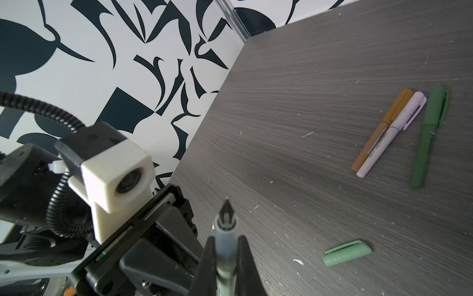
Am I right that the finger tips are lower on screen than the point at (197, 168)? yes
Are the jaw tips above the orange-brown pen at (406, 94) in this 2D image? no
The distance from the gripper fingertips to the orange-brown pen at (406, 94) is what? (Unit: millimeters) ~331 mm
